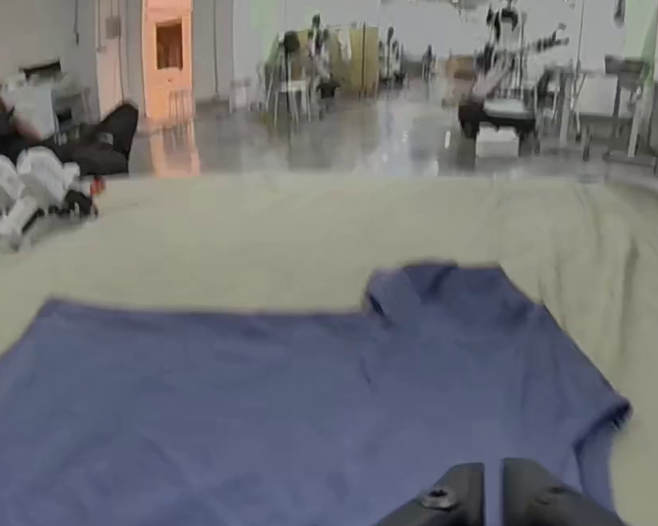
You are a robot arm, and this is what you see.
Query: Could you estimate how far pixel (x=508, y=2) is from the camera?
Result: Approx. 338.5 cm.
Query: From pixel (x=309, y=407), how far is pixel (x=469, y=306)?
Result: Approx. 20.4 cm.
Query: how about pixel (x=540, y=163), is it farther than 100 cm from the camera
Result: Yes.
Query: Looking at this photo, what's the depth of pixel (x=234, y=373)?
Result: Approx. 43.6 cm.
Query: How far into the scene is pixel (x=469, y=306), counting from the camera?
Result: Approx. 46.9 cm.
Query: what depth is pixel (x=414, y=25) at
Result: Approx. 644.1 cm.
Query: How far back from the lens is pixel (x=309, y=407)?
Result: Approx. 38.2 cm.
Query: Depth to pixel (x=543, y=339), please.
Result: Approx. 39.8 cm.
